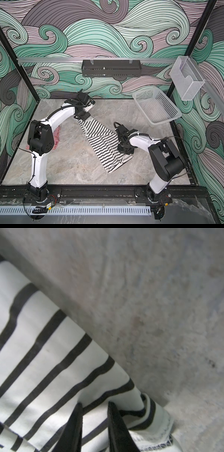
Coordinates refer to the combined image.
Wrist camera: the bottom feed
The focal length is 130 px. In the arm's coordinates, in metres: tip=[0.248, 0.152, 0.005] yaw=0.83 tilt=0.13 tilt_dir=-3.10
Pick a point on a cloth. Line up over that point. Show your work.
Cloth: at (7, 354)
Where the gripper would land: (92, 410)
Error right in the image ≈ -0.052 m
Error up in the image ≈ 0.045 m
Image right, in the arm's axes = (cos(yaw), sin(yaw)) = (cos(0.83), sin(0.83)) = (0.675, 0.738)
Image up, in the arm's axes = (-sin(yaw), cos(yaw)) = (-0.738, 0.675)
Move = error right * image right + error up * image up = -0.052 * (0.675, 0.738) + 0.045 * (-0.738, 0.675) = (-0.068, -0.008) m
Goal = tip + move = (0.248, 0.152) + (-0.068, -0.008) = (0.180, 0.144) m
Length of the move = sqrt((-0.068)^2 + (-0.008)^2) = 0.068 m
Already lined up (within 0.02 m)? 0.068 >= 0.02, so no
